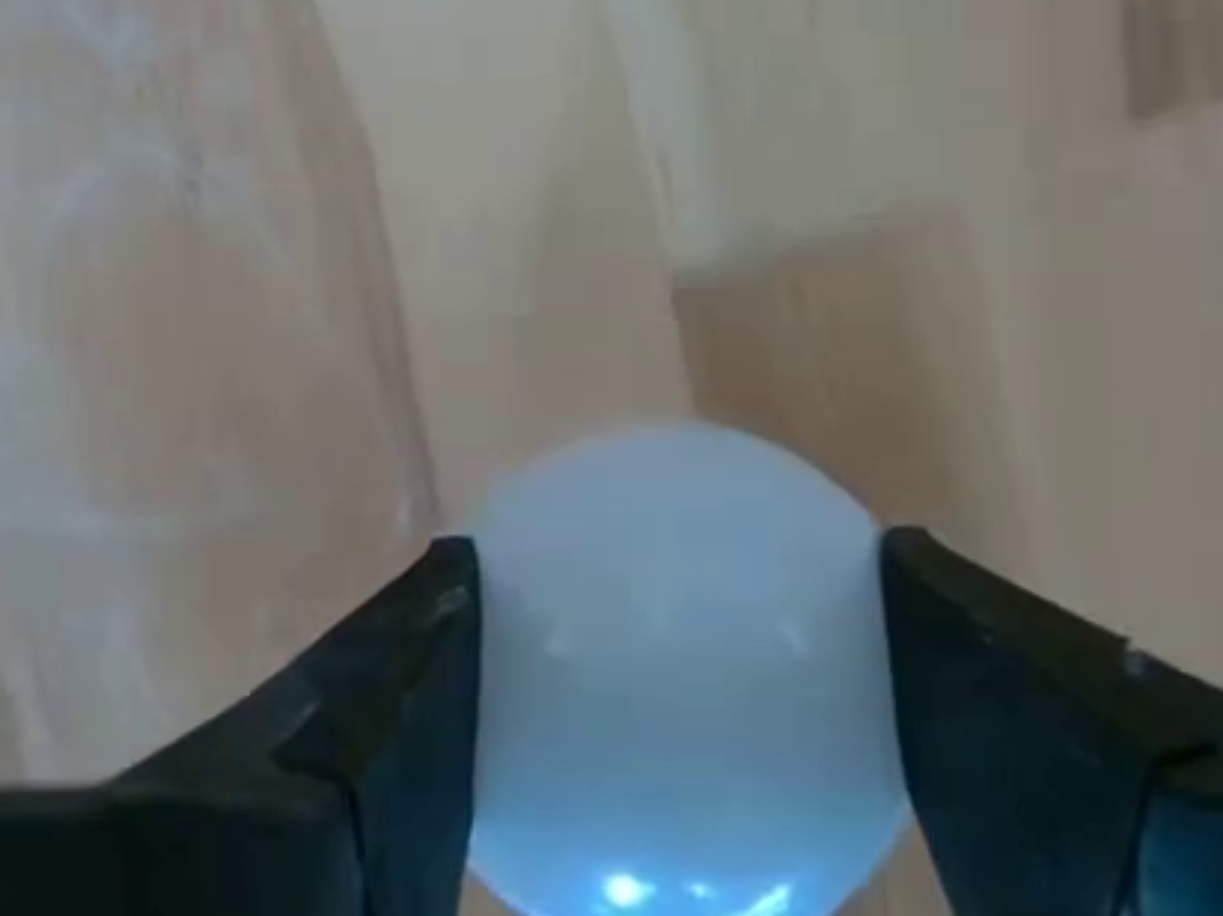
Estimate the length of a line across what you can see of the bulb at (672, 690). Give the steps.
Real span ≈ 3.9 cm
Edge pixels: (484, 692), (889, 688)
Span in pixels = √((889 - 484)² + (692 - 688)²) = 405 px
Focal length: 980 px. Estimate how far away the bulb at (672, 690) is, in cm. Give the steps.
Depth = focal length × real span / span in pixels = 980 × 3.9 / 405 = 9.4 cm
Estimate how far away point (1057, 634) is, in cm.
8.1
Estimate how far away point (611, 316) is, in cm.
13.7
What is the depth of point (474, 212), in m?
0.134
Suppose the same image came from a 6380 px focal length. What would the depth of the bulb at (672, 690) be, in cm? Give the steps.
Depth = focal length × real span / span in pixels = 6380 × 3.9 / 405 = 61.4 cm
